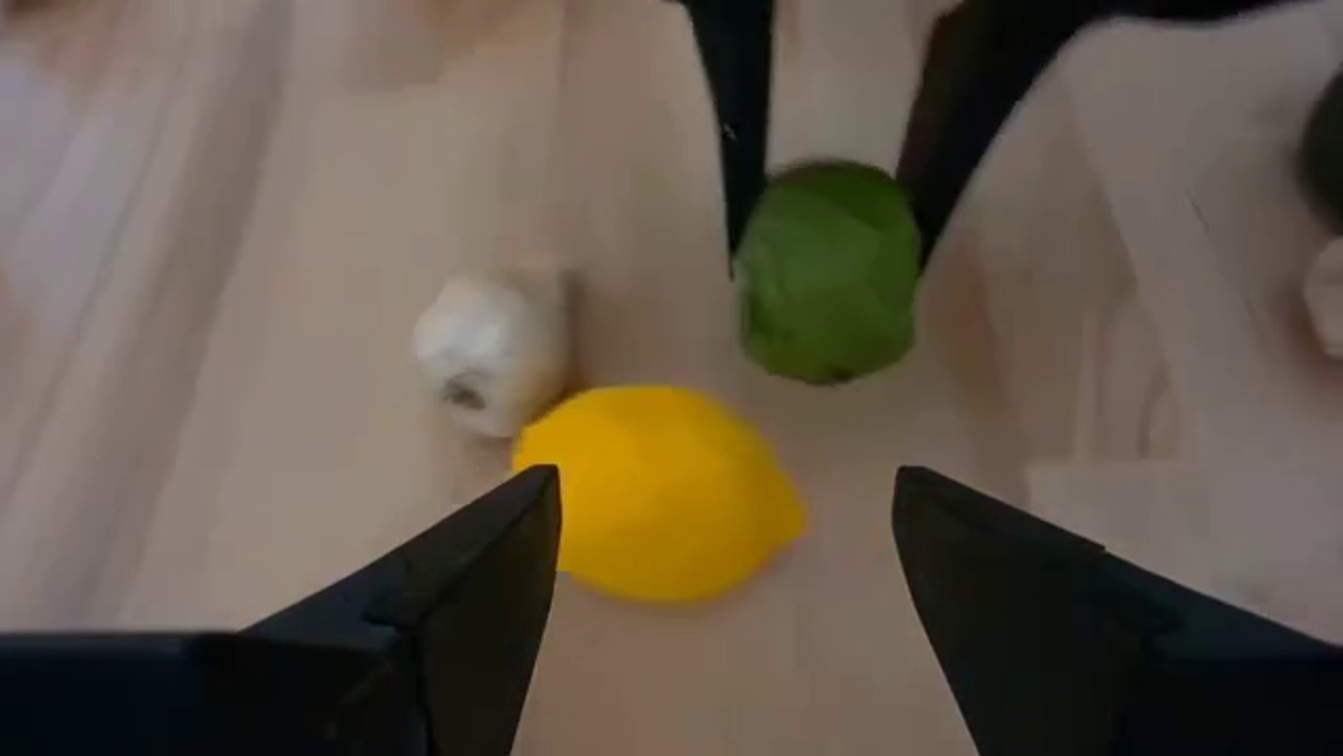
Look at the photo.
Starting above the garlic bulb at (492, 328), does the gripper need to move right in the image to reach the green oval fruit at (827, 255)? yes
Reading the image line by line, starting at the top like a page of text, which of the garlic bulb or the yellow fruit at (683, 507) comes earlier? the garlic bulb
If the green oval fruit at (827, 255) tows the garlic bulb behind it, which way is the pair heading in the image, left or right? right
